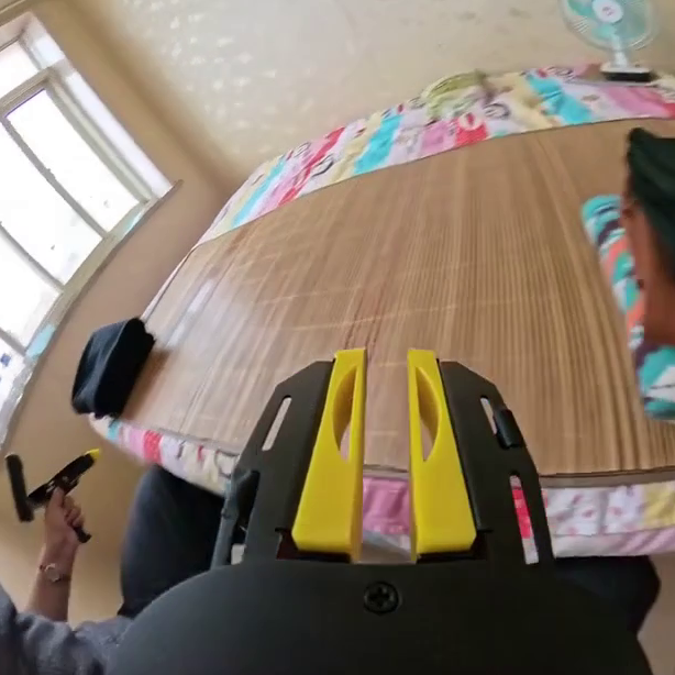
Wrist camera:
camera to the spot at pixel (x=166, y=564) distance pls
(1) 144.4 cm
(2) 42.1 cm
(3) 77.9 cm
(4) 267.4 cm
(2)
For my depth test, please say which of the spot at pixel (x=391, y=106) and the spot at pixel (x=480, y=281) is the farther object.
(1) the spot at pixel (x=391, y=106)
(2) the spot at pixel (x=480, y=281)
(1)
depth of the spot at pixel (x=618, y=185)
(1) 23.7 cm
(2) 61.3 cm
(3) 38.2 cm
(3)
